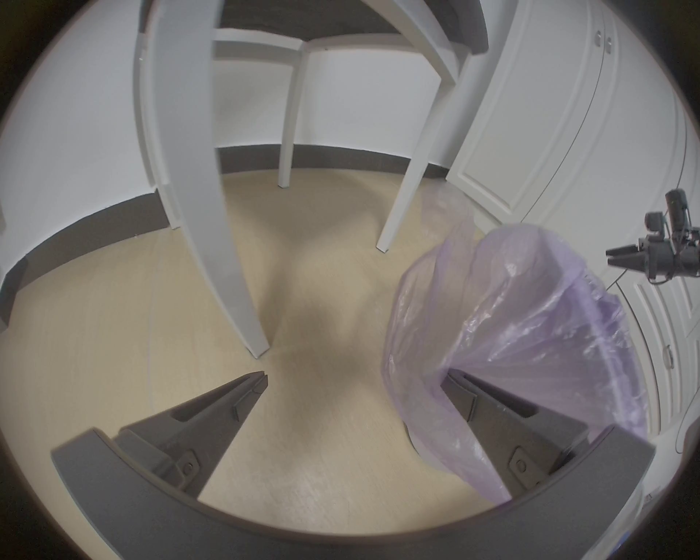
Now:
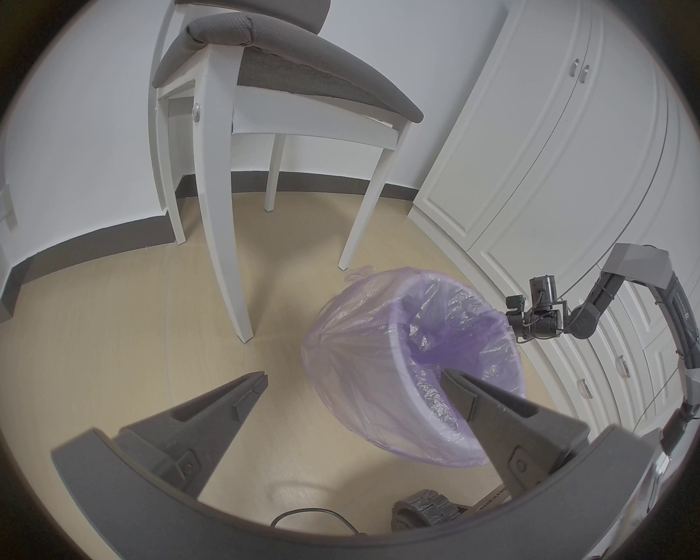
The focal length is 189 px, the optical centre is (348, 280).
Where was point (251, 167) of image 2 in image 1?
[260, 141]
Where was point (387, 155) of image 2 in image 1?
[445, 92]
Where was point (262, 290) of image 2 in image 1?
[280, 280]
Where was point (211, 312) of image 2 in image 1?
[209, 314]
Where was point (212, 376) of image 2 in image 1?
hidden
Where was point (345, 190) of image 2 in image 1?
[370, 167]
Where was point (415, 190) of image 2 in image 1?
[444, 168]
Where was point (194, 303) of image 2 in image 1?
[187, 301]
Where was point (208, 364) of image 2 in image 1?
[205, 390]
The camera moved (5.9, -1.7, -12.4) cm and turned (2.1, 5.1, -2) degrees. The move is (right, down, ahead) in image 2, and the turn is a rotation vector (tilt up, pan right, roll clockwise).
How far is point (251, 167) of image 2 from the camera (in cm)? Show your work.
Match in image 1: (260, 141)
Lens distortion: too large to triangulate
Depth ≈ 62.6 cm
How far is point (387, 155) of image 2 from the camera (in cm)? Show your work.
Match in image 1: (445, 92)
Lens distortion: too large to triangulate
Depth ≈ 33.4 cm
